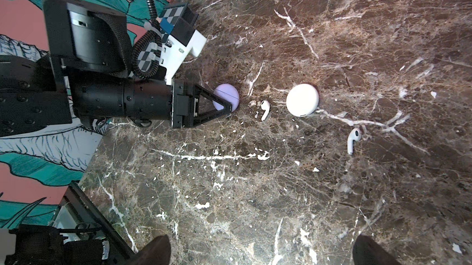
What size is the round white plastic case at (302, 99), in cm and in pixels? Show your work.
Actual span ~ 4.9 cm
Edges: (302, 83), (302, 117)
Span in the image = 117 - 83 = 34 px
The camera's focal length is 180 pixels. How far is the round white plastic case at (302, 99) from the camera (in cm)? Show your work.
Depth = focal length * actual span / span in the image = 180 * 4.9 / 34 = 25.9 cm
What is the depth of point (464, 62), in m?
0.220
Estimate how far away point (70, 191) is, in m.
0.552
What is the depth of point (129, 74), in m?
0.241
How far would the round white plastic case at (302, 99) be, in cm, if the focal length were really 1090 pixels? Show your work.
Depth = focal length * actual span / span in the image = 1090 * 4.9 / 34 = 157.1 cm
